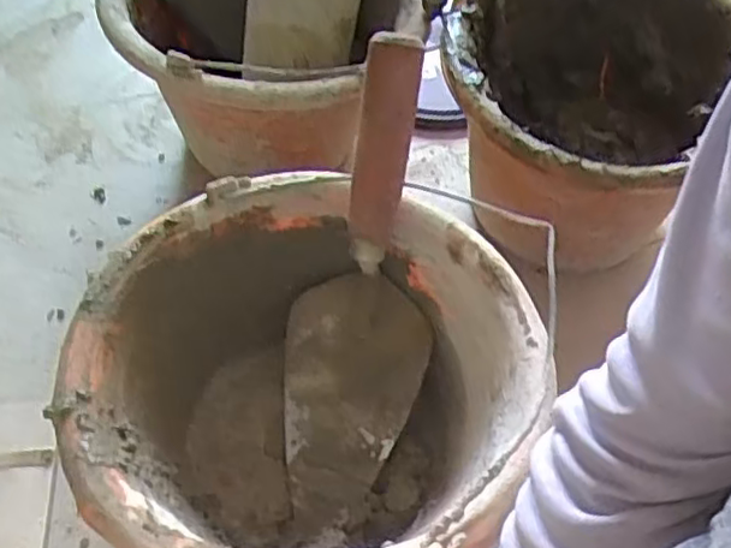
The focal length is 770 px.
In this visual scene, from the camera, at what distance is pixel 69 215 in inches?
24.59

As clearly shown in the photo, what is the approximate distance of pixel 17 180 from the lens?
0.645m

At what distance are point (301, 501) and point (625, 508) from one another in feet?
0.788

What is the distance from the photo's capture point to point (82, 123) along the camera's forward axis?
2.216 feet

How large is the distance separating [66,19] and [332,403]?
49.8 centimetres

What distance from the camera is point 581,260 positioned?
0.602m

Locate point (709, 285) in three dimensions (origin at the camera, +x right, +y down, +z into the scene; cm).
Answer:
(11.1, 0.4, 24.7)

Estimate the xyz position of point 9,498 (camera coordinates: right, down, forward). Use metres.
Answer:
(-0.230, 0.145, 0.496)

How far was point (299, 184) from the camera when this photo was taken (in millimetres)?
461

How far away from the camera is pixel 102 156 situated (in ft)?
2.179

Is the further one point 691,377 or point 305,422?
point 305,422

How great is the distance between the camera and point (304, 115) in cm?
54.7

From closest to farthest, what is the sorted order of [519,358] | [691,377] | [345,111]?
[691,377]
[519,358]
[345,111]

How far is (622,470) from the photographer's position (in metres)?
0.291

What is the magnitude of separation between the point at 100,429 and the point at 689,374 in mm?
275

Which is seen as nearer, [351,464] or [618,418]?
[618,418]

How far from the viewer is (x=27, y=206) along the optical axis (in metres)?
0.629

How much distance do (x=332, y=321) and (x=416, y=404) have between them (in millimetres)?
75

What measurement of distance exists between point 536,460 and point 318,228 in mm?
212

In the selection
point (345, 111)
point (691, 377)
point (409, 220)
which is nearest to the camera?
point (691, 377)

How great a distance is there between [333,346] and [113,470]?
0.168 m

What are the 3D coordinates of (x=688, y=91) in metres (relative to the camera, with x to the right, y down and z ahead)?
(0.280, -0.158, 0.667)
